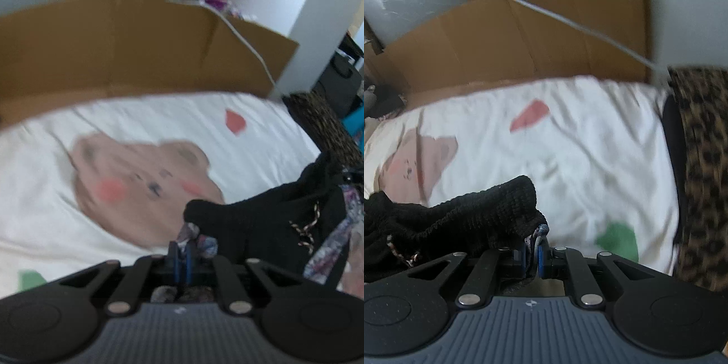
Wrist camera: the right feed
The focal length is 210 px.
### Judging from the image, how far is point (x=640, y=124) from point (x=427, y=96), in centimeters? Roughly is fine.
60 cm or so.

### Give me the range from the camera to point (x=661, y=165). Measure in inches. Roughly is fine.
9 in.

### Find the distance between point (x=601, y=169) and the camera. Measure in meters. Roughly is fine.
About 0.25 m.

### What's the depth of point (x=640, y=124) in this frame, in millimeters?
It's roughly 267 mm from the lens.

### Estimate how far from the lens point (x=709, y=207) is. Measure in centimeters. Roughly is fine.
The depth is 15 cm.

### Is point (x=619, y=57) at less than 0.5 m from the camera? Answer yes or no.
yes

